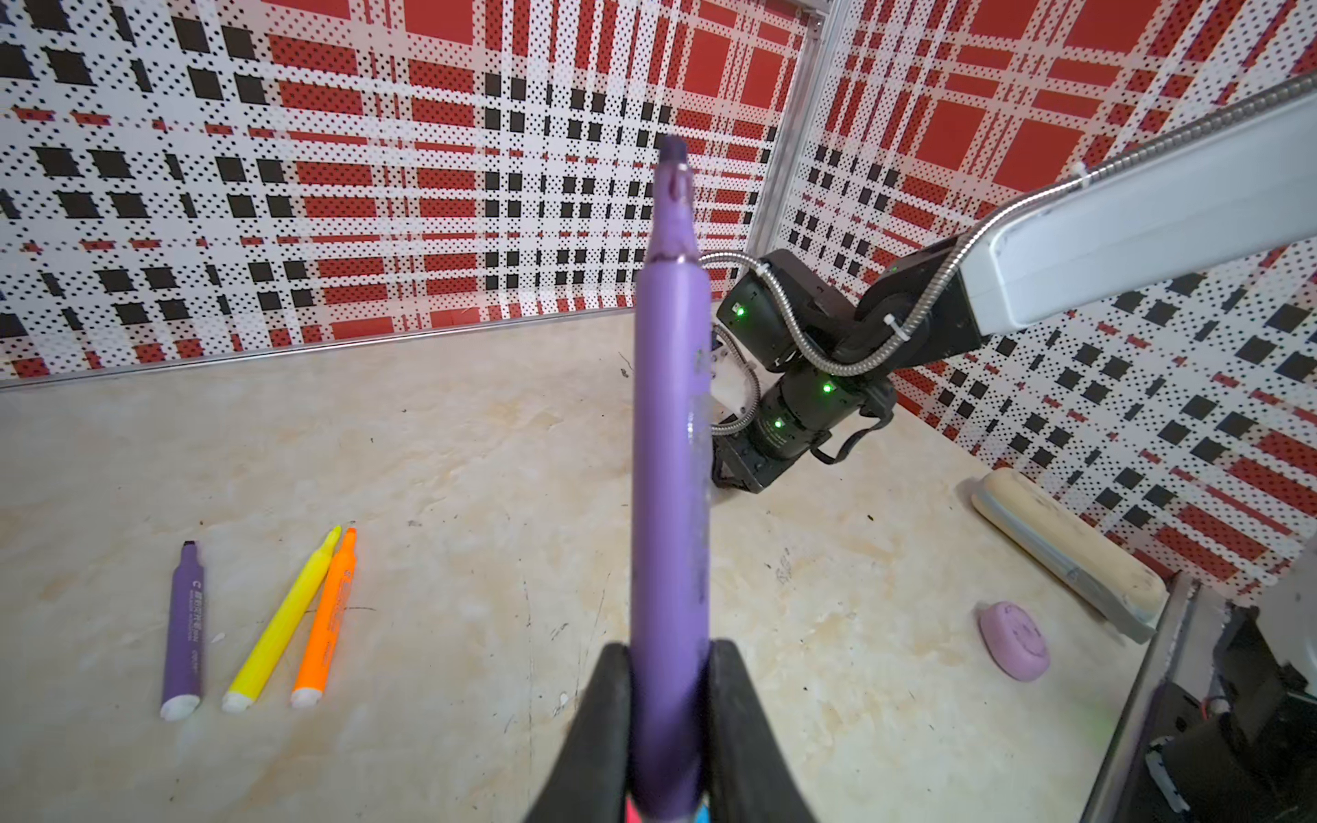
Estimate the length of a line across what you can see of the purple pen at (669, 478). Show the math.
Physical size ≈ 1.2 cm
Edges: (633, 478), (709, 478)
Size in pixels = 709 - 633 = 76 px
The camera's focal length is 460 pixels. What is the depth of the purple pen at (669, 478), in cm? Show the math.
Distance = focal length · physical size / size in pixels = 460 · 1.2 / 76 = 7.3 cm
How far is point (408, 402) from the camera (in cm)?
49.2
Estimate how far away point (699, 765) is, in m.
0.064
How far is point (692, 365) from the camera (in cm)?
7.4
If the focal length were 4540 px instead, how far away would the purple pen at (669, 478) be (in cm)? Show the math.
Distance = focal length · physical size / size in pixels = 4540 · 1.2 / 76 = 71.7 cm
